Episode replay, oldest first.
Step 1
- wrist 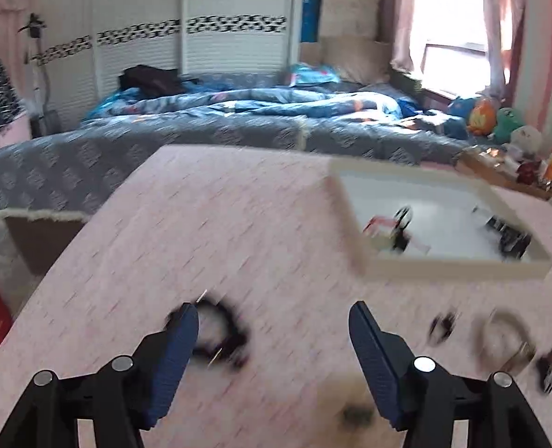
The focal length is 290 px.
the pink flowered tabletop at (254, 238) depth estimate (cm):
32.7
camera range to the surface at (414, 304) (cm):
25.8
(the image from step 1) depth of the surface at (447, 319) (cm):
23.8
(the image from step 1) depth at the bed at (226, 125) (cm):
80.8
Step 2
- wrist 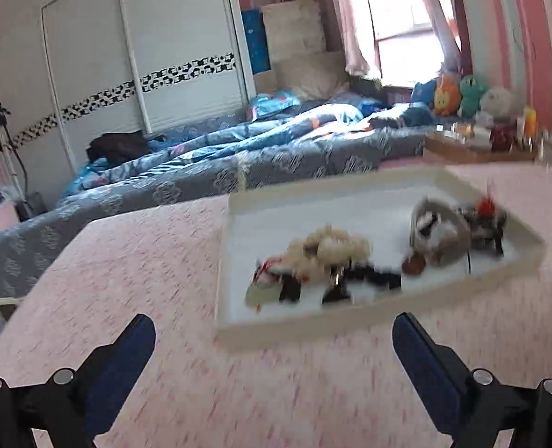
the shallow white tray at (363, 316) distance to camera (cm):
19.6
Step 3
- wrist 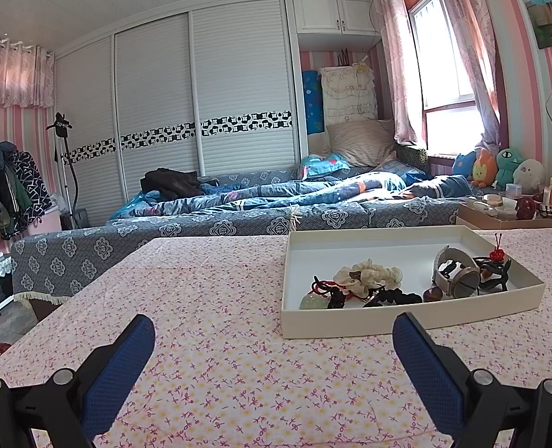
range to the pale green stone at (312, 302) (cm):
31.5
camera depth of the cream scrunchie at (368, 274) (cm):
32.7
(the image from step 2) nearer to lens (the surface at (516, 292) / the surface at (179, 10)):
surface at (516, 292)
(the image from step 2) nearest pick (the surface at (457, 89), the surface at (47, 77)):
surface at (457, 89)
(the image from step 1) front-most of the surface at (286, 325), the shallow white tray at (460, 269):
surface at (286, 325)
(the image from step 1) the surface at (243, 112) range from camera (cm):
140.1
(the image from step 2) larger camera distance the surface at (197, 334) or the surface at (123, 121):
surface at (123, 121)
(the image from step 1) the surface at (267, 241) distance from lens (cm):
32.3
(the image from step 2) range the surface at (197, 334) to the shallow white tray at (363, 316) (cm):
13.6
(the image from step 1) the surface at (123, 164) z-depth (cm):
79.7
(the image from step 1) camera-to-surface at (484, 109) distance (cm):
117.2
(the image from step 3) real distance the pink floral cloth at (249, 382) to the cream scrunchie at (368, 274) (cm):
18.8
